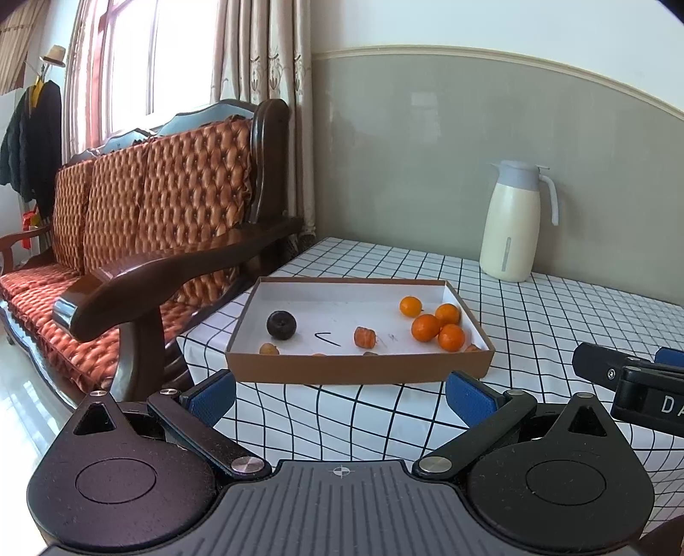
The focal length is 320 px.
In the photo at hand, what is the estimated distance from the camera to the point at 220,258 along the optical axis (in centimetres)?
59.9

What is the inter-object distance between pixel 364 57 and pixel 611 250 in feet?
2.829

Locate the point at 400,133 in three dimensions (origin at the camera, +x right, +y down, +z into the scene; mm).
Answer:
(156, -428, 762)

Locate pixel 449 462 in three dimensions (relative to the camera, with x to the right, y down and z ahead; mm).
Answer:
(24, 37, 61)

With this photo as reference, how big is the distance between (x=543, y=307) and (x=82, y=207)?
1.777 metres

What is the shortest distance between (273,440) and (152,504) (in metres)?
0.418

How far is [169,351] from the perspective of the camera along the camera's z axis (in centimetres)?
53.5

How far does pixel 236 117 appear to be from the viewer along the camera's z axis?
765 millimetres

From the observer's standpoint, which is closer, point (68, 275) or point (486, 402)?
point (486, 402)

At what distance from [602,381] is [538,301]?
54.7 centimetres

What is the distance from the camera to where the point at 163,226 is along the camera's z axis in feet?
2.863

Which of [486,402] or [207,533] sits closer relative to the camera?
[207,533]

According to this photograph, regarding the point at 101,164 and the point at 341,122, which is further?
the point at 101,164

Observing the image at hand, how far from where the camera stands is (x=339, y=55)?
0.719 metres

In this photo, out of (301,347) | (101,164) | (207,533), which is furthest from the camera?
(101,164)

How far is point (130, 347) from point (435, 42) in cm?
99.2

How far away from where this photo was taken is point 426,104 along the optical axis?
2.306 ft

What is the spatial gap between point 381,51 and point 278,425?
90.3cm

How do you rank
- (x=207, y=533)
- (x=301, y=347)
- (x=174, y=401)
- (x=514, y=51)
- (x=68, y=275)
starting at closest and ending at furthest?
1. (x=207, y=533)
2. (x=174, y=401)
3. (x=301, y=347)
4. (x=514, y=51)
5. (x=68, y=275)

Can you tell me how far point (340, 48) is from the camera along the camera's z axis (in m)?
0.719

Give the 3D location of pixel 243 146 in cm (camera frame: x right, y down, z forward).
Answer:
(-25.7, -38.8, 74.5)

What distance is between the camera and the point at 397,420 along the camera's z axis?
13.81 inches

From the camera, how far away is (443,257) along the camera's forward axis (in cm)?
79.8
